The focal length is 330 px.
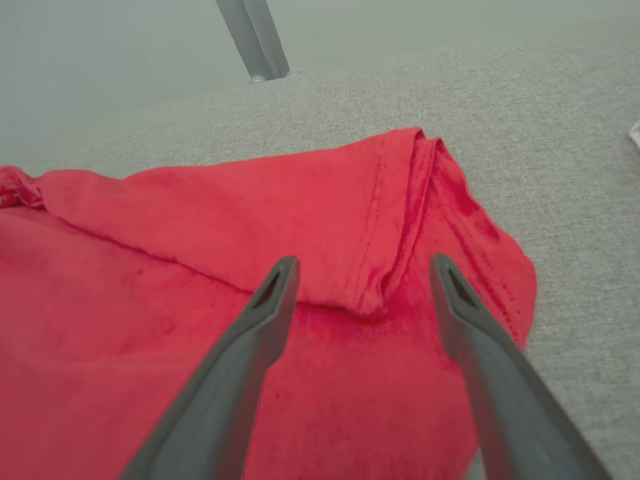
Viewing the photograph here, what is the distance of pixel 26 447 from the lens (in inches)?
4.76

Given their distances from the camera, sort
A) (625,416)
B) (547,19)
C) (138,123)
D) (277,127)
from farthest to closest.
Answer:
1. (547,19)
2. (138,123)
3. (277,127)
4. (625,416)

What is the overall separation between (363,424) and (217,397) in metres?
0.056

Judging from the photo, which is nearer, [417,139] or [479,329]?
[479,329]

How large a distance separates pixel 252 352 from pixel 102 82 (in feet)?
2.404

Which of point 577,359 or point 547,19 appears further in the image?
point 547,19

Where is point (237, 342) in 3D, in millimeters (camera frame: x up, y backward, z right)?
(-23, -77, -19)

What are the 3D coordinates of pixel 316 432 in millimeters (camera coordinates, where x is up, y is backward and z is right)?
(-60, -103, -1)

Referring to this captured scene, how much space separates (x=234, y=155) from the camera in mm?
223

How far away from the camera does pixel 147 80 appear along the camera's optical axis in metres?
0.614

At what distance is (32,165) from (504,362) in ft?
1.236

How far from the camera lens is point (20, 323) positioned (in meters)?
0.148

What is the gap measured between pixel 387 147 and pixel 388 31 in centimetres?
45.0

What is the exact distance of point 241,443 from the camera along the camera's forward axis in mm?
66

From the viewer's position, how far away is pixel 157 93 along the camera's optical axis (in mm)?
634

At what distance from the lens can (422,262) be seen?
13.5 centimetres

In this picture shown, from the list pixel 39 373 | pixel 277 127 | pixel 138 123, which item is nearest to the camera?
pixel 39 373

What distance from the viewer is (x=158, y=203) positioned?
18.4 centimetres

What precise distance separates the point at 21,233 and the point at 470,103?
263 millimetres

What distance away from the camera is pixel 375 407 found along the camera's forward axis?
0.103 meters

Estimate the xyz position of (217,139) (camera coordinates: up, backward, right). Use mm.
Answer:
(72, -242, -73)

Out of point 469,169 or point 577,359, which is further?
point 469,169

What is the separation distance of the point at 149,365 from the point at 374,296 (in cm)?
8.3
